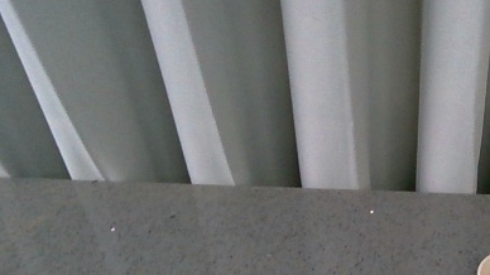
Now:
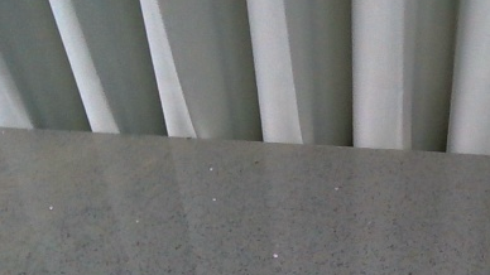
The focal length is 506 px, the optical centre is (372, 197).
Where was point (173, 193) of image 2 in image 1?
[56, 270]
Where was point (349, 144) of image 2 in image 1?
[294, 183]
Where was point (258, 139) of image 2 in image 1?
[182, 179]
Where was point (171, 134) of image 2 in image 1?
[73, 176]
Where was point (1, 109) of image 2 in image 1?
out of view
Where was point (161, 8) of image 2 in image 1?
[22, 27]
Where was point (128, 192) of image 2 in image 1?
out of view
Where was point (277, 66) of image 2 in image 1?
[189, 95]
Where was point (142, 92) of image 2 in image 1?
[32, 126]
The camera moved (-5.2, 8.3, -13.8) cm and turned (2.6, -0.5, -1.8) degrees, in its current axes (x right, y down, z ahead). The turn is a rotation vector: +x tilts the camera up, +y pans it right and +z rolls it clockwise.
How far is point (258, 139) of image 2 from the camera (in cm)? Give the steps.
Match in image 1: (182, 179)
Lens distortion: small
Corrected for the turn = (182, 179) rotated by (-2.6, 0.5, 1.8) degrees = (187, 196)
Disparity in x = 187 - 258 = -71 px
Pixels from centre = 187 - 372 = -185 px
Depth = (focal length * move right - pixels from centre * move ahead) / disparity = (506 * (-5.2) - (-185) * (-13.8)) / (-71) = (-2631.2 - 2553) / (-71) = -5184.2 / (-71) = 73.0 cm
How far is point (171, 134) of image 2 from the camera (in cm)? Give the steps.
Match in image 1: (73, 176)
Lens distortion: small
Corrected for the turn = (73, 176) rotated by (-2.6, 0.5, 1.8) degrees = (80, 190)
Disparity in x = 80 - 171 = -91 px
Pixels from centre = 80 - 372 = -292 px
Depth = (focal length * move right - pixels from centre * move ahead) / disparity = (506 * (-5.2) - (-292) * (-13.8)) / (-91) = (-2631.2 - 4029.6) / (-91) = -6660.8 / (-91) = 73.2 cm
